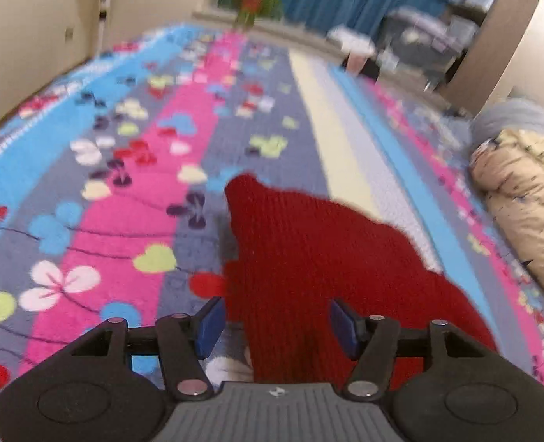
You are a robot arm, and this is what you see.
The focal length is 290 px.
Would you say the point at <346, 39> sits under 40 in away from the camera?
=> nope
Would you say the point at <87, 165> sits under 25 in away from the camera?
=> yep
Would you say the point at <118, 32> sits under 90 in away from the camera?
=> yep
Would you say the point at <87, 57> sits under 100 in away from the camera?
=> yep
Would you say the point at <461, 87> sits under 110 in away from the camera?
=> yep
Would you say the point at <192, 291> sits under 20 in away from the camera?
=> yep
